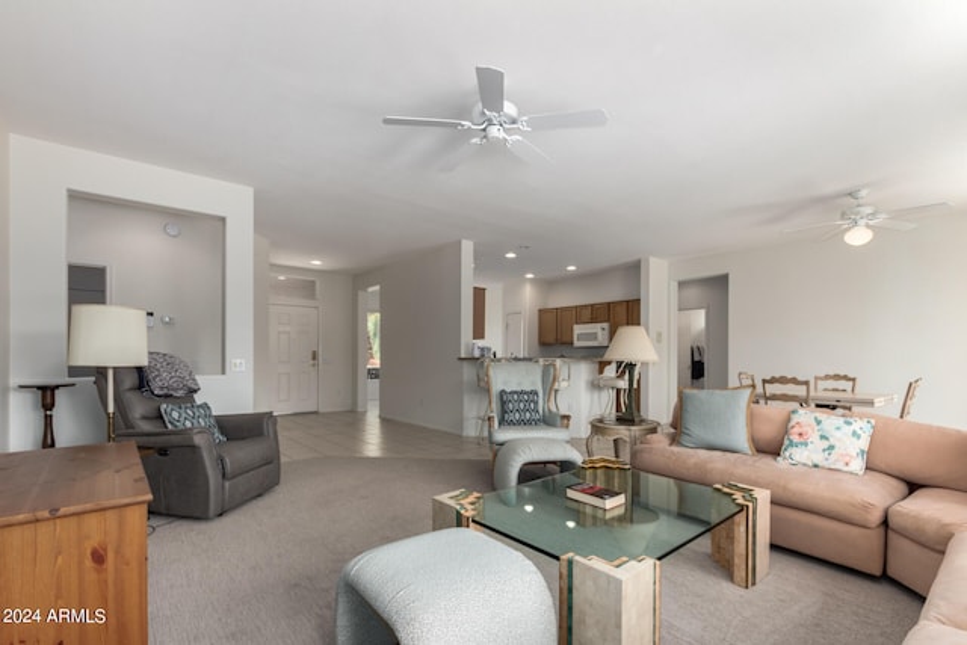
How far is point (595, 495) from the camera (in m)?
2.37
